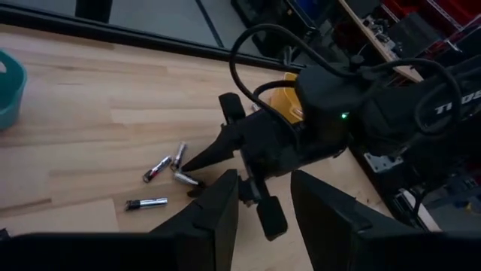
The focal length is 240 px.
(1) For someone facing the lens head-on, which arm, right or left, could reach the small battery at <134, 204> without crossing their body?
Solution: right
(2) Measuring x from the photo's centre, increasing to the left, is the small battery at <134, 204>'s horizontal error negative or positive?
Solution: positive
